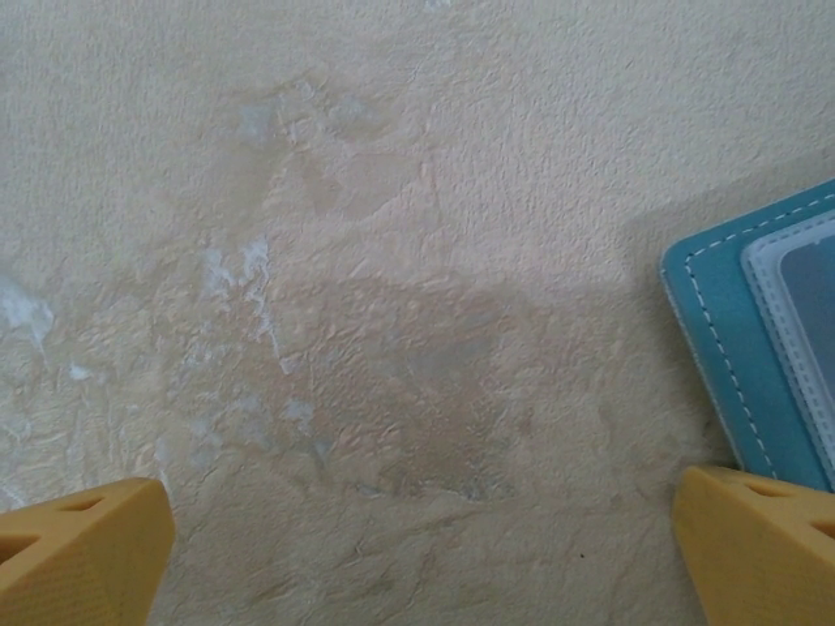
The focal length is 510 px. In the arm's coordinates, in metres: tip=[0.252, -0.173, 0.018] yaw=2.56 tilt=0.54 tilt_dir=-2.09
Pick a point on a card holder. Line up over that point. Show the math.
Card holder: at (731, 339)
Where the gripper would land: (417, 488)
Error right in the picture ~ 0.055 m
Error up in the picture ~ 0.029 m
Picture right, in the arm's axes = (cos(yaw), sin(yaw)) = (cos(2.56), sin(2.56)) = (-0.836, 0.549)
Picture up, in the arm's axes = (-sin(yaw), cos(yaw)) = (-0.549, -0.836)
Move = error right * picture right + error up * picture up = 0.055 * (-0.836, 0.549) + 0.029 * (-0.549, -0.836) = (-0.062, 0.006) m
Target = tip + move = (0.252, -0.173) + (-0.062, 0.006) = (0.190, -0.167) m
Length of the move = sqrt((-0.062)**2 + 0.006**2) = 0.062 m
Lined up before the move (within 0.02 m)? 0.062 >= 0.02, so no
